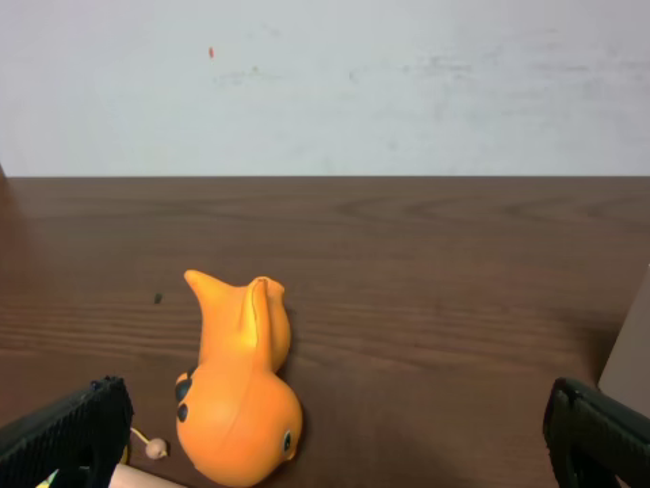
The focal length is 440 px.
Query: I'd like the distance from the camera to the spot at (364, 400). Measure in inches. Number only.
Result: 11.6
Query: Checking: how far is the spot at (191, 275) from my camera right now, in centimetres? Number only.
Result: 30.9
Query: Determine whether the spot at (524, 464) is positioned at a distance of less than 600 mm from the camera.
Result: yes
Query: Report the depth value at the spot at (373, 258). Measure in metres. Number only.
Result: 0.438
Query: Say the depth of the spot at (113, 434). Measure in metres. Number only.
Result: 0.096
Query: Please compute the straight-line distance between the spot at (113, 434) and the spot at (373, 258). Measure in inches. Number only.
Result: 14.0
